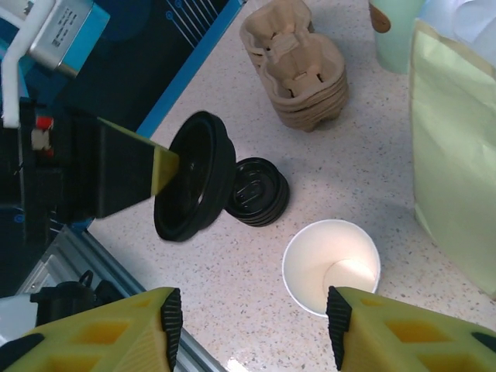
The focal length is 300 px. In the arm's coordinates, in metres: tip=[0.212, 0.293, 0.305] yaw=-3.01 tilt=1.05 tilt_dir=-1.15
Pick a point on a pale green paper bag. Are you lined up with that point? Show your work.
Pale green paper bag: at (453, 147)
Spot straight below the gripper: (372, 344)
Offset right in the image ≈ 0.088 m
Offset up in the image ≈ 0.092 m
Image right, in the arm's axes = (cos(yaw), sin(yaw)) = (cos(-3.01), sin(-3.01)) = (-0.991, -0.131)
Image up, in the arm's axes = (-sin(yaw), cos(yaw)) = (0.131, -0.991)
Move = offset right × image right + offset up × image up = 0.088 × (-0.991, -0.131) + 0.092 × (0.131, -0.991) = (-0.075, -0.103) m
New position = tip + move = (0.212, 0.293) + (-0.075, -0.103) = (0.137, 0.190) m
Distance to move = √((-0.075)² + (-0.103)²) = 0.127 m
Lined up (within 0.02 m)? 0.127 ≥ 0.02, so no
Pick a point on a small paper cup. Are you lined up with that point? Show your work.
Small paper cup: at (332, 265)
Spot straight below the gripper: (372, 344)
Offset right in the image ≈ -0.030 m
Offset up in the image ≈ 0.088 m
Image right, in the arm's axes = (cos(yaw), sin(yaw)) = (cos(-3.01), sin(-3.01)) = (-0.991, -0.131)
Image up, in the arm's axes = (-sin(yaw), cos(yaw)) = (0.131, -0.991)
Move = offset right × image right + offset up × image up = -0.030 × (-0.991, -0.131) + 0.088 × (0.131, -0.991) = (0.041, -0.083) m
New position = tip + move = (0.212, 0.293) + (0.041, -0.083) = (0.253, 0.210) m
Distance to move = √(0.041² + (-0.083)²) = 0.093 m
Lined up (within 0.02 m)? 0.093 ≥ 0.02, so no
